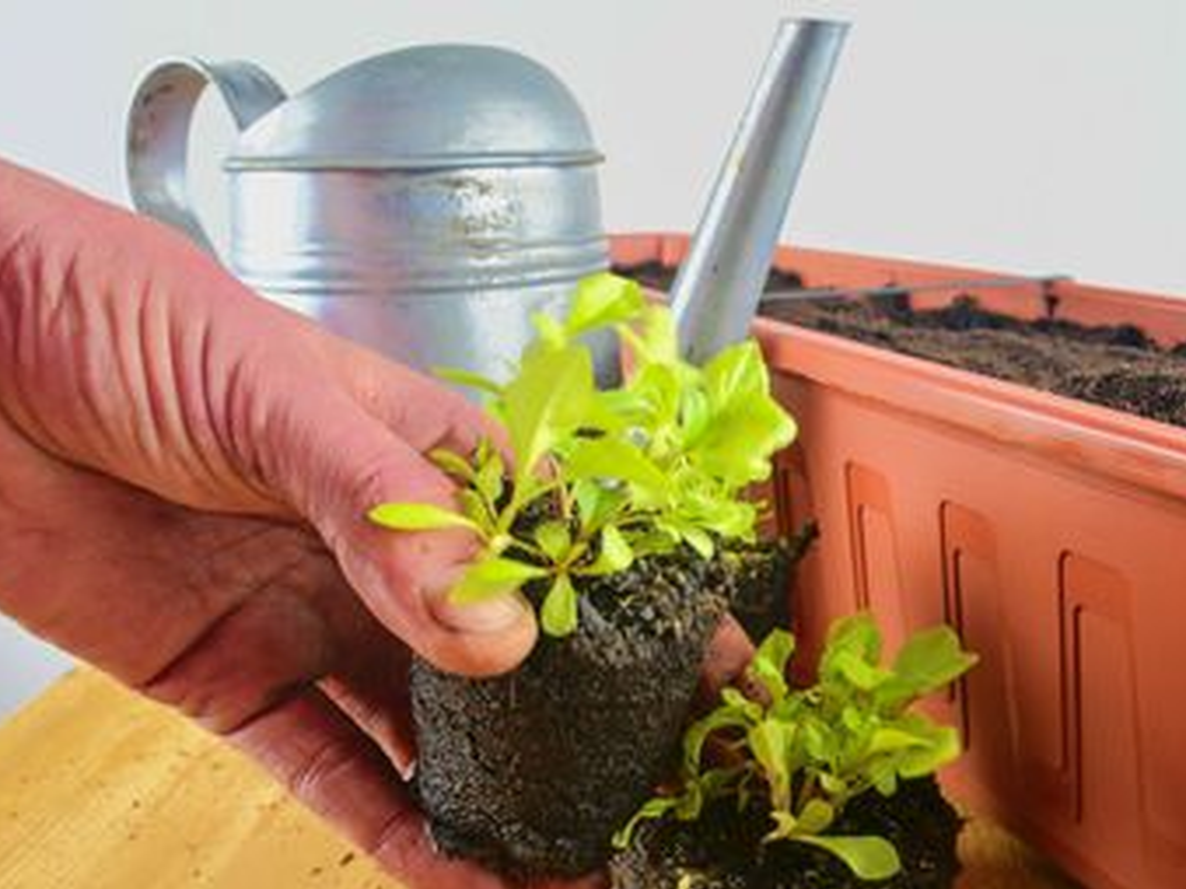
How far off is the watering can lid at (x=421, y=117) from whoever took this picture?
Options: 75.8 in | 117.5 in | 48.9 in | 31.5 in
31.5 in
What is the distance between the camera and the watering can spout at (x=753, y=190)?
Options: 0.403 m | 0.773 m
0.773 m
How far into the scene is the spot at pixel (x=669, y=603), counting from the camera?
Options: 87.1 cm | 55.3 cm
55.3 cm
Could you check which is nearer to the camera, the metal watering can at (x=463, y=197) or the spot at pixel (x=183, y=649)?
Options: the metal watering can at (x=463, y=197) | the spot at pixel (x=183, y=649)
the spot at pixel (x=183, y=649)
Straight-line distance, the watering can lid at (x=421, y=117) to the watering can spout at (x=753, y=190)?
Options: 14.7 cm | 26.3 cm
14.7 cm
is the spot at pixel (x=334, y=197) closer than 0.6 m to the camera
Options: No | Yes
No
